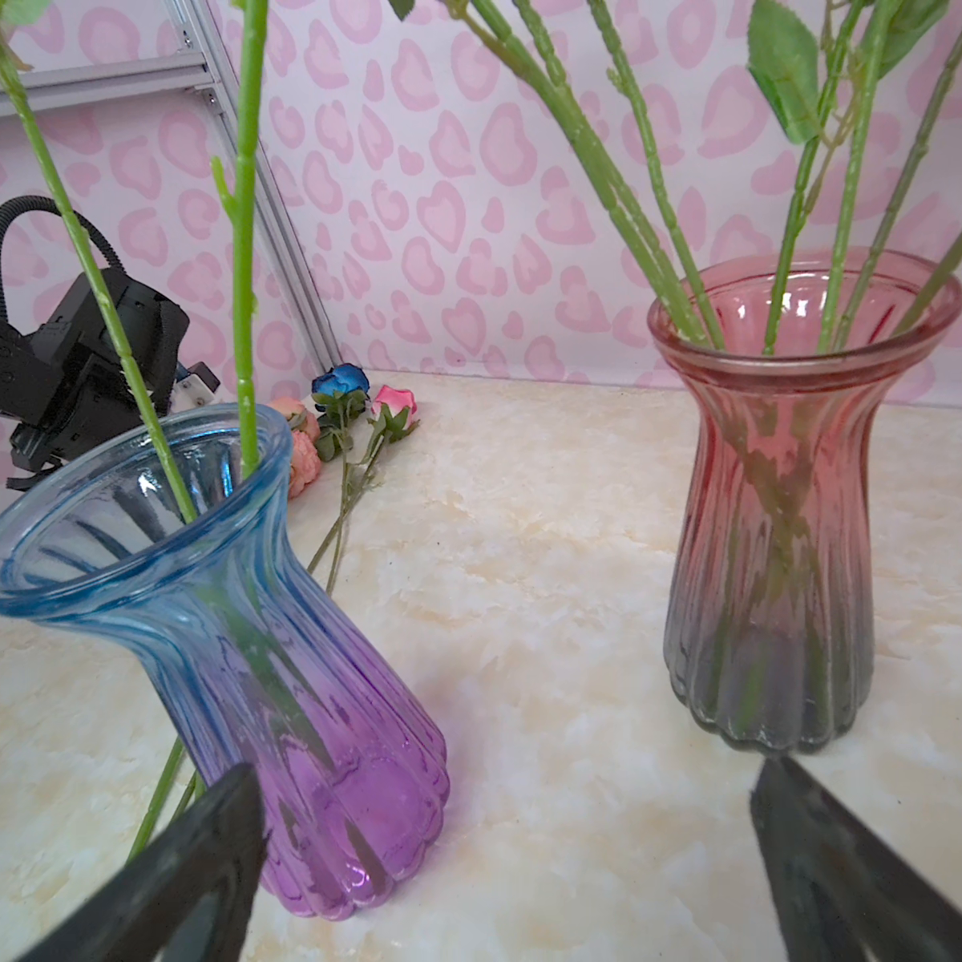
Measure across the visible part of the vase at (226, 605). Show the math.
Actual size ≈ 22.4 cm
Edges: (78, 459), (442, 818)
Apparent size = √((442 − 78)² + (818 − 459)²) = 511 px
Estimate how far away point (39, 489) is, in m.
0.193
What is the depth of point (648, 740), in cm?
30.4
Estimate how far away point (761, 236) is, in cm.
51.0
